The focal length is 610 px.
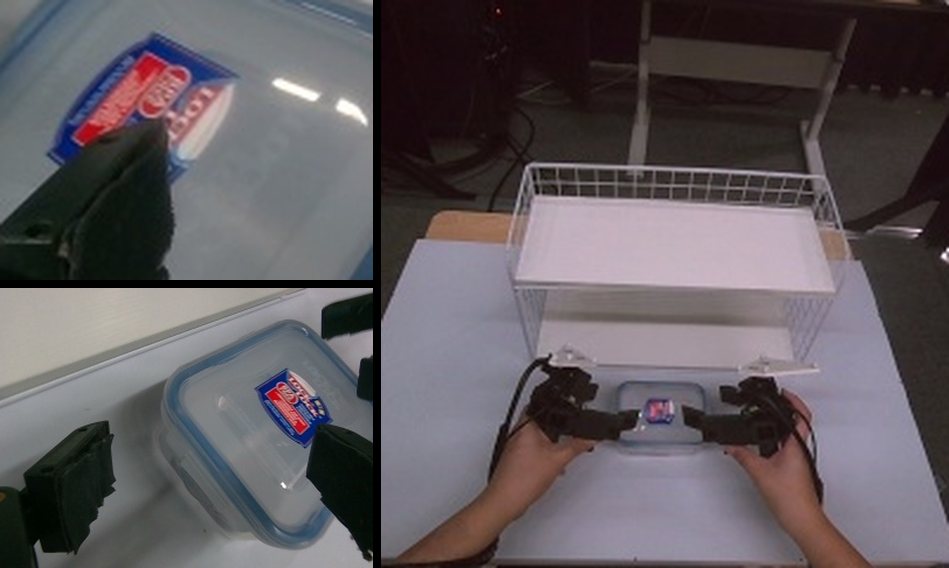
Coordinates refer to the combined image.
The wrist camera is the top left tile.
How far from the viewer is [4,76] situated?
16.9 centimetres

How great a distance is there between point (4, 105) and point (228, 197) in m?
0.073

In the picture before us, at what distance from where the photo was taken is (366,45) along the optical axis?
11.8 cm

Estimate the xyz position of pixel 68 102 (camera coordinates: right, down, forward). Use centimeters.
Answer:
(-2.6, -0.9, 15.1)

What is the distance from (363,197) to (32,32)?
0.106 metres

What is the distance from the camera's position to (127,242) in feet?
0.265

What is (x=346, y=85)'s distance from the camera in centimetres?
11.6

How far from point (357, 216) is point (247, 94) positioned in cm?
3.7

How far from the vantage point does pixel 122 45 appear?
0.498 feet

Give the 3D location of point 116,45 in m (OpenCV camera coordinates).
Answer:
(-0.016, -0.023, 0.153)

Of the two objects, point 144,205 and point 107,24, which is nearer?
point 144,205

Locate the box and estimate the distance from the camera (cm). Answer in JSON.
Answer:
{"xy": [220, 175], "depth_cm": 11.9}

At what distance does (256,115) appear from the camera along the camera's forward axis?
122mm

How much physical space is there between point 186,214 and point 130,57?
1.80 inches

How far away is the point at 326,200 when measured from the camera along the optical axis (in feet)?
0.347

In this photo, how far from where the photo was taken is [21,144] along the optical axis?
5.97 inches
